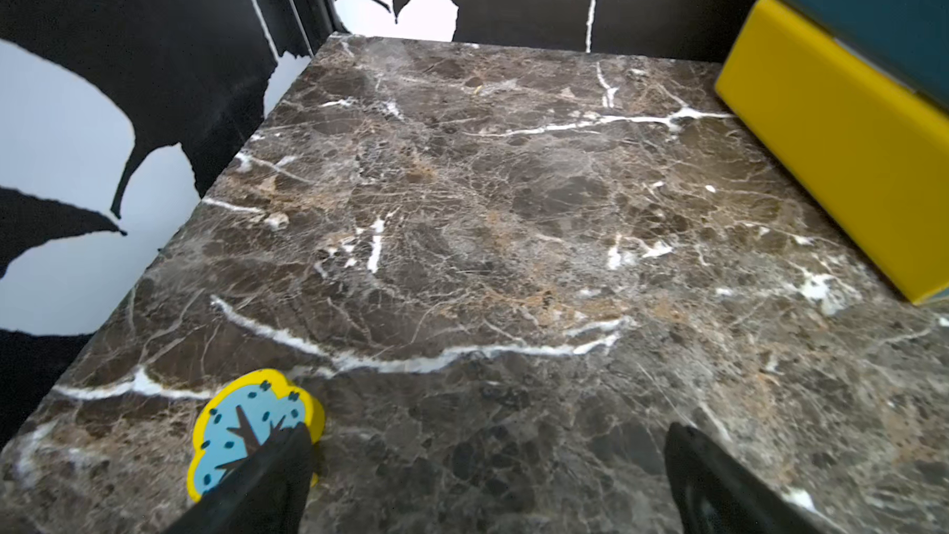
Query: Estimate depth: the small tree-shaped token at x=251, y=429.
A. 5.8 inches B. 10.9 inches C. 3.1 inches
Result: A. 5.8 inches
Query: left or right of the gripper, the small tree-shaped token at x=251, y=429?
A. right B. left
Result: B. left
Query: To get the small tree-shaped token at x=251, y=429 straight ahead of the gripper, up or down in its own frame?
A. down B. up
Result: A. down
